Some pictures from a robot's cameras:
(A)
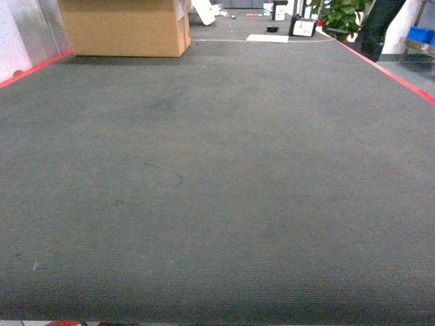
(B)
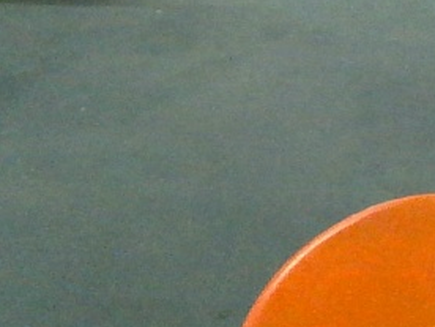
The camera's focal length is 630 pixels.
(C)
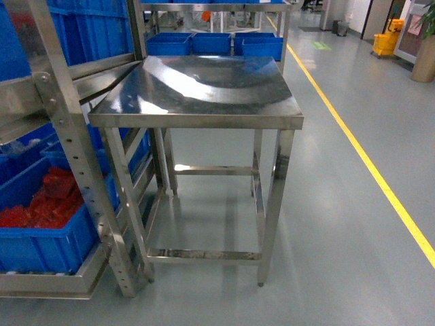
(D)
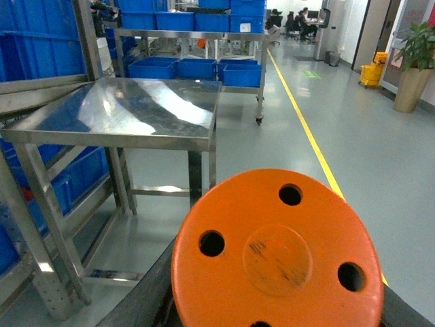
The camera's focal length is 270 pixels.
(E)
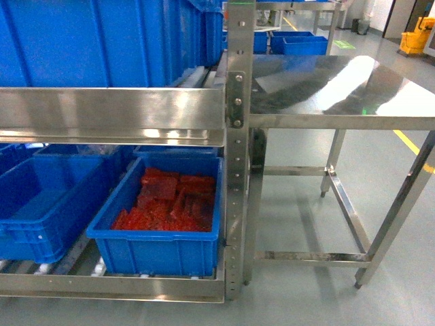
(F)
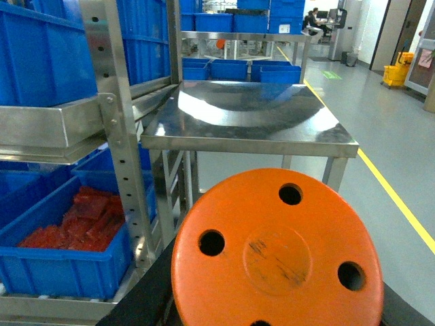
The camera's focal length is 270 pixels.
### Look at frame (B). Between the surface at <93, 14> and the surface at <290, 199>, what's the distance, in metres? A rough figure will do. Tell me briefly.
About 0.66 m, straight-line.

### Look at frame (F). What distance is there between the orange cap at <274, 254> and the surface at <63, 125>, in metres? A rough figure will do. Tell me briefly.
Best guess: 0.48 m.

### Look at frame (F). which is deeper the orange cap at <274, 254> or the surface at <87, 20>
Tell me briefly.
I'd go with the surface at <87, 20>.

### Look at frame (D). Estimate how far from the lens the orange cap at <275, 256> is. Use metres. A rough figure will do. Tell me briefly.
Depth: 0.07 m.

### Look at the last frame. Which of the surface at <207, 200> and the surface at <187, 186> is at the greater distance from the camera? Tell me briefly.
The surface at <187, 186>, by depth.

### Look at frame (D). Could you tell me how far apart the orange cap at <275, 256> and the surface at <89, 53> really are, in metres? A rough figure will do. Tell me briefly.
Roughly 1.30 m.

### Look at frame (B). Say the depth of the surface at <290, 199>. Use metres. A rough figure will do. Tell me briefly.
Its depth is about 0.55 m.

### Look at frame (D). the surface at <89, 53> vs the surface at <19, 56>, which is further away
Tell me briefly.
That would be the surface at <89, 53>.

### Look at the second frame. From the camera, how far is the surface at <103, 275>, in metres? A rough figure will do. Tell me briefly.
Depth: 0.48 m.

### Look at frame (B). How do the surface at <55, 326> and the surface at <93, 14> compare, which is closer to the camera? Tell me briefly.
The surface at <55, 326>, by the look of it.

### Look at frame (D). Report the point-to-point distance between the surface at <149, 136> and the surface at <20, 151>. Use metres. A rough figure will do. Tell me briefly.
0.36 m

